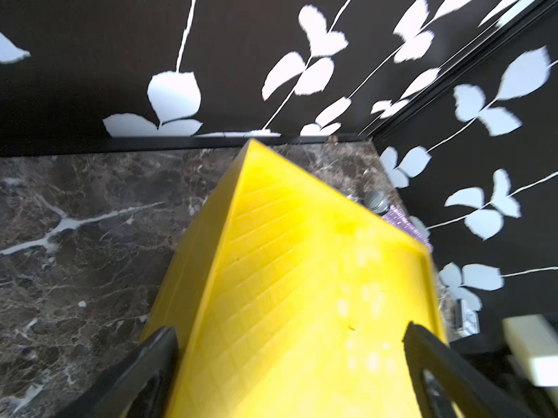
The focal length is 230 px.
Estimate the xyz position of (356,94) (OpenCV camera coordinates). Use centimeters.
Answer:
(17.9, -24.6, 52.3)

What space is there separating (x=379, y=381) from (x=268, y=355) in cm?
8.9

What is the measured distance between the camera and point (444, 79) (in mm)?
614

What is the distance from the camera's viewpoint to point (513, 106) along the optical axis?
0.537 m

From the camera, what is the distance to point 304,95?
453 mm

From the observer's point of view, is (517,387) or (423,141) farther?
(423,141)

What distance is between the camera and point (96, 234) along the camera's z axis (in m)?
0.285

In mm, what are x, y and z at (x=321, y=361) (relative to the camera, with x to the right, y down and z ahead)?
(28, 94, 155)

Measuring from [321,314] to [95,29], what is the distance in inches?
12.83

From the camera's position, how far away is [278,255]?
0.163 meters

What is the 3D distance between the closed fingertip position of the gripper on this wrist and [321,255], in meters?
0.095

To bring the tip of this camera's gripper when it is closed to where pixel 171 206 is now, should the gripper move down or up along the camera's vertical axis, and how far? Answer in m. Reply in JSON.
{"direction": "up", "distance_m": 0.052}

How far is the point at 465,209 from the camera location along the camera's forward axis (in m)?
0.652

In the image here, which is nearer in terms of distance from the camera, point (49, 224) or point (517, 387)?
point (517, 387)

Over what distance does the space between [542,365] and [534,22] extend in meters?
0.718

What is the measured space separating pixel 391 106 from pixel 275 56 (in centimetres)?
46.9

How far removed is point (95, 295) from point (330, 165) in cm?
49.8

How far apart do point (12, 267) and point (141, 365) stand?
272 millimetres

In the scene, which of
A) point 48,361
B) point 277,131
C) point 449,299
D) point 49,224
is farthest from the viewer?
point 449,299

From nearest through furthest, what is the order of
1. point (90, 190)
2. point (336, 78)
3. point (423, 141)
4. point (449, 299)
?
point (90, 190) < point (336, 78) < point (449, 299) < point (423, 141)

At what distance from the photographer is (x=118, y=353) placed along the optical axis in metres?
0.257

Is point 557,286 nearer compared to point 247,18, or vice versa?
point 247,18

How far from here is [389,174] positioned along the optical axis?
31.55 inches

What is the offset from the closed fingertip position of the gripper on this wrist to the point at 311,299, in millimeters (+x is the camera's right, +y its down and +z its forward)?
(20, 12, 70)

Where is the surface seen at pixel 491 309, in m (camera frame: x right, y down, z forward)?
(0.607, 0.268, 0.651)

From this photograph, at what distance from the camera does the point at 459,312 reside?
24.54 inches

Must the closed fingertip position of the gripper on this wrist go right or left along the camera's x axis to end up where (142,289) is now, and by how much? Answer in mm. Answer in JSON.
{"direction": "left", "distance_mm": 165}
